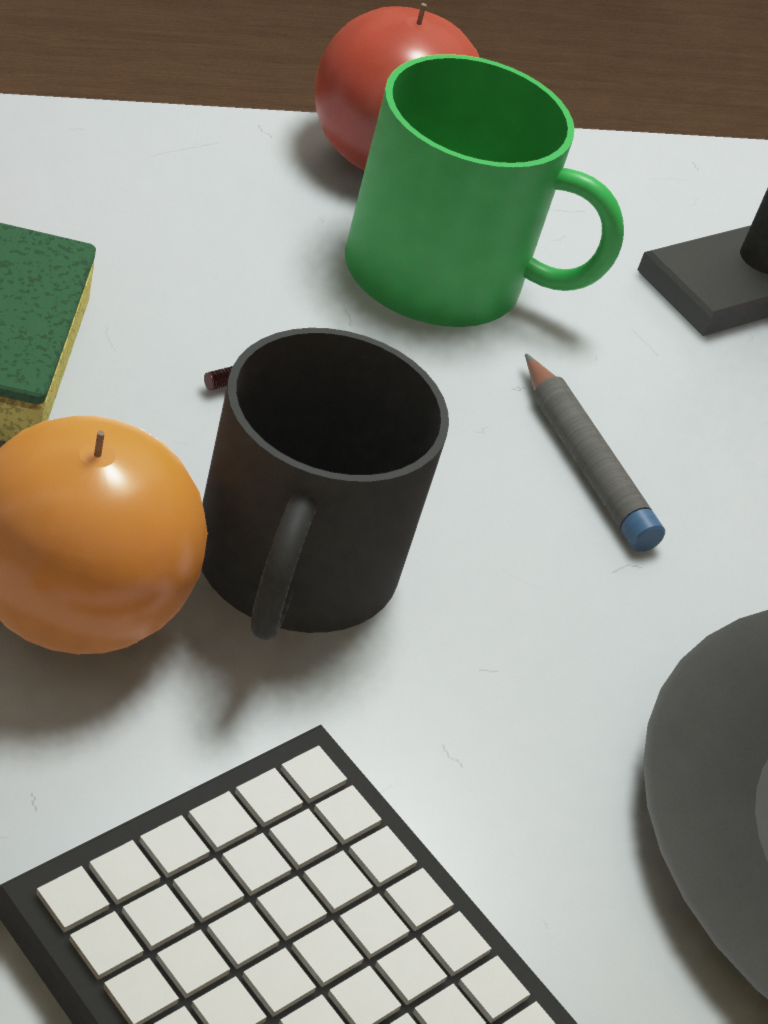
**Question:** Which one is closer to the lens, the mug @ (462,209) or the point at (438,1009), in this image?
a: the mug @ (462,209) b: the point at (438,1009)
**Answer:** b

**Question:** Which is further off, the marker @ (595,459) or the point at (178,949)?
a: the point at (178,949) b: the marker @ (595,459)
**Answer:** b

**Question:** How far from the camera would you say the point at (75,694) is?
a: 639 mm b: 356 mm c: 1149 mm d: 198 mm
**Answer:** a

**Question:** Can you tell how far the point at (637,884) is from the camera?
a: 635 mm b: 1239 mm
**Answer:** a

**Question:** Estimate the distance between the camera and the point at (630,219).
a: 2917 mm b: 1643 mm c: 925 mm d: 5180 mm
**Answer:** c

